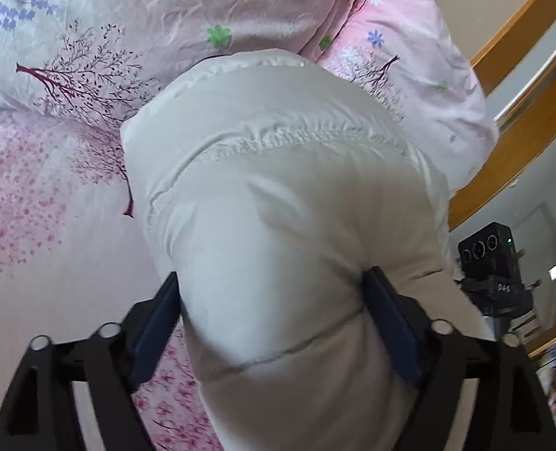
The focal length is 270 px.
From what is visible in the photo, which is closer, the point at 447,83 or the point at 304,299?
the point at 304,299

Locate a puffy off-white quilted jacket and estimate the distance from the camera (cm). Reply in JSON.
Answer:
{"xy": [275, 182], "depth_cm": 10.0}

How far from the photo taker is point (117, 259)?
6.40 inches

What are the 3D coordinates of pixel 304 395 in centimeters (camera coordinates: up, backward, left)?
(-6.0, -8.2, -1.0)

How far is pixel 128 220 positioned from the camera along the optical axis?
183 mm

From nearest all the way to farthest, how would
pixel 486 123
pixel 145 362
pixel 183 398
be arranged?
pixel 145 362
pixel 183 398
pixel 486 123

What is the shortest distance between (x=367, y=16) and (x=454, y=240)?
6.289 ft

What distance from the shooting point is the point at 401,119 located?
1.104 feet

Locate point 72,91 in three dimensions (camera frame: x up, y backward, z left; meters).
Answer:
(0.101, -0.146, 0.162)

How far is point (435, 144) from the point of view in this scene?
379 mm

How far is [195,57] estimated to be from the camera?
0.606ft

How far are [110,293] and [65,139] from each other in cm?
14.0

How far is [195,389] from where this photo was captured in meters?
0.144

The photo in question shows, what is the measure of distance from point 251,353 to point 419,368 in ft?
0.180

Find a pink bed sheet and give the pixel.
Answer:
[11, 271]

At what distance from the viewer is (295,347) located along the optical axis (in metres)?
0.087

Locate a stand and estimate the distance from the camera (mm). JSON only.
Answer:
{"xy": [491, 262], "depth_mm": 263}

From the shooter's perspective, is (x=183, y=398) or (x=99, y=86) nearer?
(x=183, y=398)

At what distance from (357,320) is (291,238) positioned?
0.149 feet

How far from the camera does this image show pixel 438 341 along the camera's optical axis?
0.219ft
